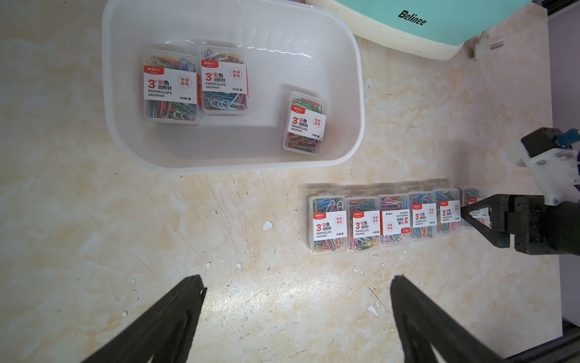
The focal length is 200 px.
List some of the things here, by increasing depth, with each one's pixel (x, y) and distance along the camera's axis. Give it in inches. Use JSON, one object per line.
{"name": "white plastic bin", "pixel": [288, 47], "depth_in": 10.4}
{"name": "teal and white appliance", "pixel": [438, 30], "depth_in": 11.3}

